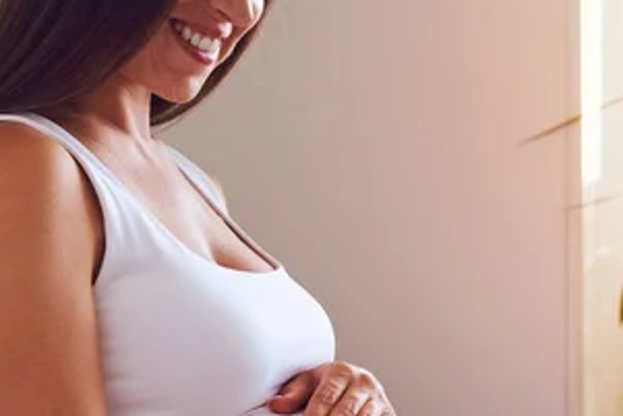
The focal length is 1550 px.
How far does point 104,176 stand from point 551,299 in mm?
947

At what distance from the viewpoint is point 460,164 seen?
6.92ft

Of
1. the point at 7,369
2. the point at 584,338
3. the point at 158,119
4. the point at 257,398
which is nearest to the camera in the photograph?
the point at 7,369

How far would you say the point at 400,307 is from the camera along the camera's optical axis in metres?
2.11

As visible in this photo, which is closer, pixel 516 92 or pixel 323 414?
pixel 323 414

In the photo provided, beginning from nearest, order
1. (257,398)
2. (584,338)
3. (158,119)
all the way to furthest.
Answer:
(257,398)
(158,119)
(584,338)

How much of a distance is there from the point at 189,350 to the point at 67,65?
267 millimetres

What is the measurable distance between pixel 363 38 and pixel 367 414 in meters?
0.88

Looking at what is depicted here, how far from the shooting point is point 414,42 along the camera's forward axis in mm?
2133

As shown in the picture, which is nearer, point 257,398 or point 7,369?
point 7,369

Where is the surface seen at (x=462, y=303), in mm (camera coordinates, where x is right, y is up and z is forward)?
(204, -129, 2087)

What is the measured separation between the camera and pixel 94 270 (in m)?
1.23

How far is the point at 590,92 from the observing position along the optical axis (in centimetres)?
216

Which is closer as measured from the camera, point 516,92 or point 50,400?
point 50,400

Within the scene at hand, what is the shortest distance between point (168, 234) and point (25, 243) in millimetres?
171

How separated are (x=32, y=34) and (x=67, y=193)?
0.60 feet

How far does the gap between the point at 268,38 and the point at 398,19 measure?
186 mm

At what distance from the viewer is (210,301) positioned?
1.25 meters

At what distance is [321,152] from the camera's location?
2.15m

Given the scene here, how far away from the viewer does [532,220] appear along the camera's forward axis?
2.07 m

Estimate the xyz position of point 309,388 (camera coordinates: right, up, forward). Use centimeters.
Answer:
(0, -16, 138)

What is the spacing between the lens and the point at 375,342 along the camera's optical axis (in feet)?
6.94

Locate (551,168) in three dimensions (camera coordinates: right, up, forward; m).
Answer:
(0.32, 0.05, 2.07)
